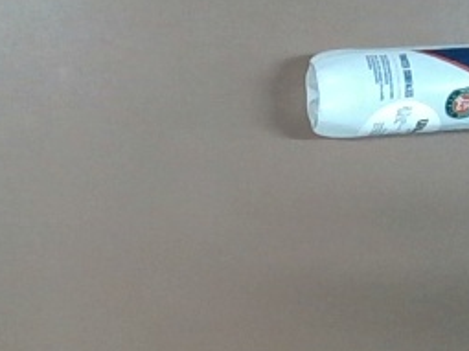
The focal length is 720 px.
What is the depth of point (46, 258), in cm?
66.7
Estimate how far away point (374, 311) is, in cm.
67.7
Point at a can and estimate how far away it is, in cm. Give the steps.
Location: (377, 92)
Edge pixels: (440, 46), (444, 129)
Size in the image = √((444 − 440)² + (129 − 46)²) = 83 px
True size ≈ 6.8 cm
Distance = focal length × true size ÷ size in the image = 720 × 6.8 ÷ 83 = 59.0 cm
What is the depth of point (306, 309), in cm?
67.6
